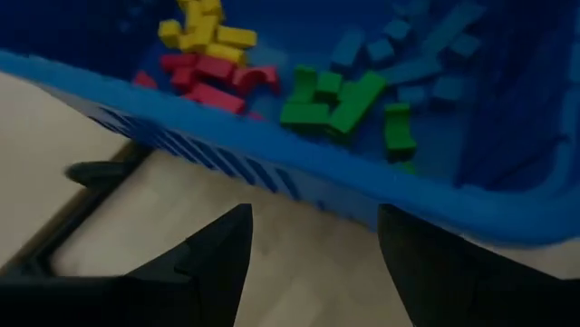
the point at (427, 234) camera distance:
3.1 inches
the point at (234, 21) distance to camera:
19.9 inches
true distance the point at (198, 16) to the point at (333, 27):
8.9 inches
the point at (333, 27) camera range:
17.7 inches
